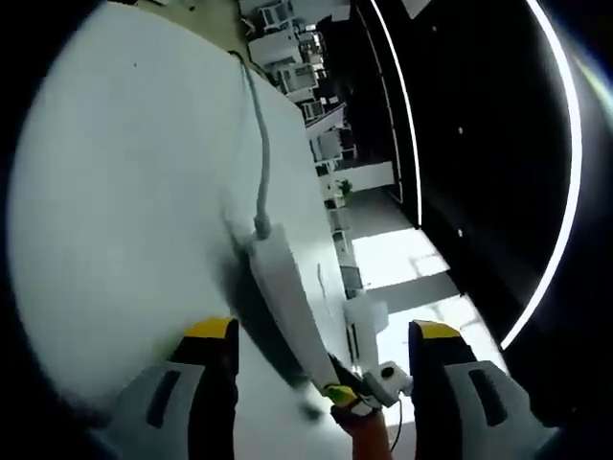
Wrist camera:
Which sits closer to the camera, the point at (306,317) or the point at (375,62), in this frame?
the point at (306,317)
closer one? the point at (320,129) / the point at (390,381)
the point at (390,381)
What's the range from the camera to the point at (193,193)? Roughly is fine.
11 centimeters
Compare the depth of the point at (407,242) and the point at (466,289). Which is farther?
the point at (407,242)
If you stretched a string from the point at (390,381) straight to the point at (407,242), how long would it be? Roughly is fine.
448 centimeters
